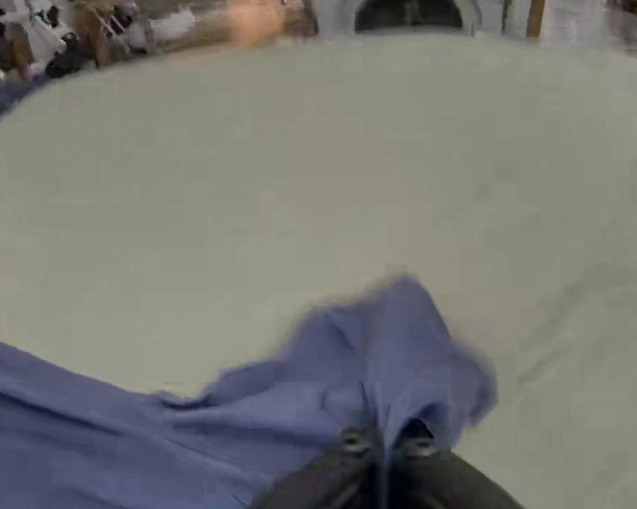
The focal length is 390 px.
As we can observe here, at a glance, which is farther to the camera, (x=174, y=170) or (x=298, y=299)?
(x=174, y=170)

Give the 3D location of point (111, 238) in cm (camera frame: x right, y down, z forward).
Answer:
(-20.2, -1.5, 35.5)

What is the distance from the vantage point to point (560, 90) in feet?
1.511

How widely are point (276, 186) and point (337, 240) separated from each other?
98mm

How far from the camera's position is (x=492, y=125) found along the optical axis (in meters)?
0.402

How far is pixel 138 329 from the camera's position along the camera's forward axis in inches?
10.81

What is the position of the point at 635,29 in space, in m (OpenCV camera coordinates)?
(3.496, -2.625, 2.976)

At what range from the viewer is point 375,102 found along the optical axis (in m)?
0.474

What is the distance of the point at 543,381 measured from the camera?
0.656ft

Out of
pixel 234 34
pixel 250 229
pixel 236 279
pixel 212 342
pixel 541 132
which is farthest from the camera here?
pixel 234 34

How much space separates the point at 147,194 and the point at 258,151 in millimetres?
129

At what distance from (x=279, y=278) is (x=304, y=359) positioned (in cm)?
10.5

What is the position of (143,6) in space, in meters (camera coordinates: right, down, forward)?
(-0.723, -0.950, 1.271)

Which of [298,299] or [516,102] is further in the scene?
[516,102]

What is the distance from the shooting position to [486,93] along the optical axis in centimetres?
46.4

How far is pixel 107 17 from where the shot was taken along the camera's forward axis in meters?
3.465

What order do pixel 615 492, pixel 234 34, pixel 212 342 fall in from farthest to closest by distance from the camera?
pixel 234 34 → pixel 212 342 → pixel 615 492

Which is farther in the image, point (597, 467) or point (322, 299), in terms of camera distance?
point (322, 299)

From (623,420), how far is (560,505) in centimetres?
6.7

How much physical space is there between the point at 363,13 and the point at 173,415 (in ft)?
4.058

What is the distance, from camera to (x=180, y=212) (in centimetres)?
36.6

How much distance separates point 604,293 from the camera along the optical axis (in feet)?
0.757

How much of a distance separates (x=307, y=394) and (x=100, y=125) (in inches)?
24.07
